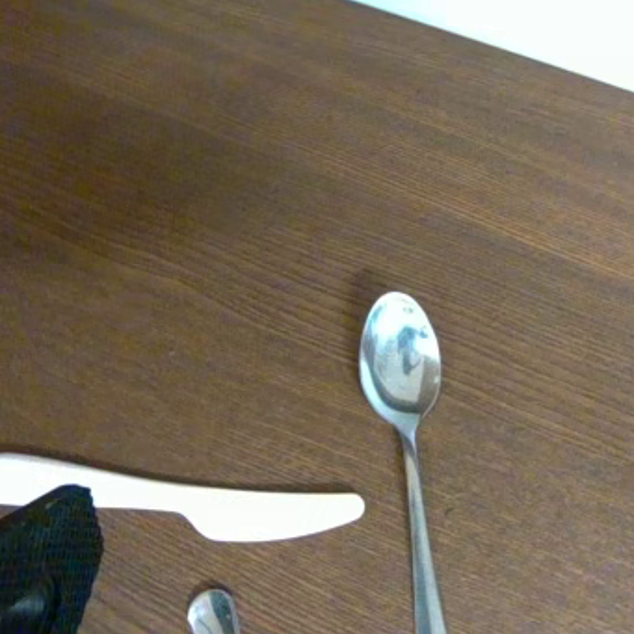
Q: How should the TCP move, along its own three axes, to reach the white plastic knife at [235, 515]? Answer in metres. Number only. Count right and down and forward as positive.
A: (-0.070, 0.137, 0.134)
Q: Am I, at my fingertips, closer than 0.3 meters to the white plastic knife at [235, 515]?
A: yep
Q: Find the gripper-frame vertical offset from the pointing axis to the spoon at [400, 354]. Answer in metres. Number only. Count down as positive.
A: 0.080
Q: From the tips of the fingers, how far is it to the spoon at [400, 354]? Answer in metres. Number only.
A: 0.201
